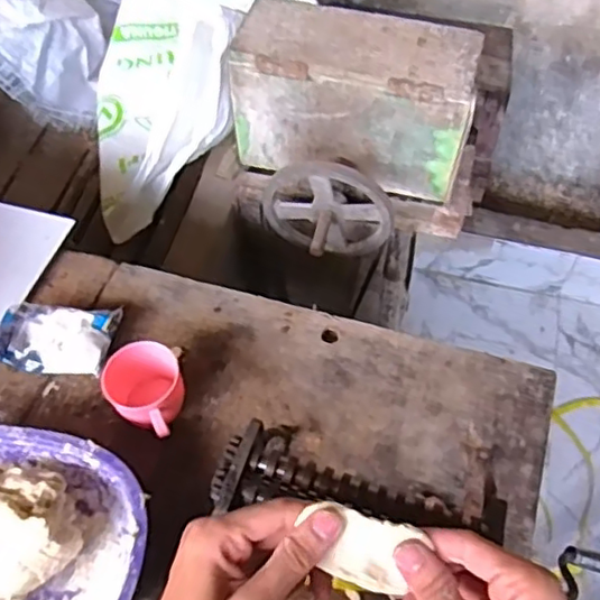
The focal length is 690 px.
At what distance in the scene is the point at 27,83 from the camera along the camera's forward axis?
1502mm

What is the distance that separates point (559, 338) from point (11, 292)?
1347 millimetres

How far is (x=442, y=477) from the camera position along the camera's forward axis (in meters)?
0.69

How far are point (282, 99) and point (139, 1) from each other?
65.6 cm

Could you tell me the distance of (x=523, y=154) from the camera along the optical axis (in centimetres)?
198.8

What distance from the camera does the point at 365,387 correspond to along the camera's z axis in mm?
747

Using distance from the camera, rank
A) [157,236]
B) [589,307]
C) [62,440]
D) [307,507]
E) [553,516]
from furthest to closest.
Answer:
1. [589,307]
2. [553,516]
3. [157,236]
4. [62,440]
5. [307,507]

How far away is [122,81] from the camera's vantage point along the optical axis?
1.36 m

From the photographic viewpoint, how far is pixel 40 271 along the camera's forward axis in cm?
84.0

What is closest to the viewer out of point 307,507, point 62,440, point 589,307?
point 307,507

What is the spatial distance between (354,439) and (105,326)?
29.9 centimetres

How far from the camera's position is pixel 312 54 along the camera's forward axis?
963mm

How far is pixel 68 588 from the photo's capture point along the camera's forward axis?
25.28 inches

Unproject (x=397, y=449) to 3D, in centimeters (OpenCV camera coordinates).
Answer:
(10.1, 15.4, 70.8)

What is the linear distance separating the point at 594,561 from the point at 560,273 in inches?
51.35

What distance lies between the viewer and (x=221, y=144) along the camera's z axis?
121.7cm

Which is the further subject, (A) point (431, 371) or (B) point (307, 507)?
(A) point (431, 371)

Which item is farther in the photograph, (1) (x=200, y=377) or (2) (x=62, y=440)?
(1) (x=200, y=377)

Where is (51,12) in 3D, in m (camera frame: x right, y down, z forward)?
(-0.557, -0.644, 1.551)

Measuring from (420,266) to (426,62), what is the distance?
868 millimetres

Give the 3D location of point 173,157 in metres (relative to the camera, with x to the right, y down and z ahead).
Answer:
(-0.216, -0.244, 1.179)

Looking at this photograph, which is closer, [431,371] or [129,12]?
[431,371]

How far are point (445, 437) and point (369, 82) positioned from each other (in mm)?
508
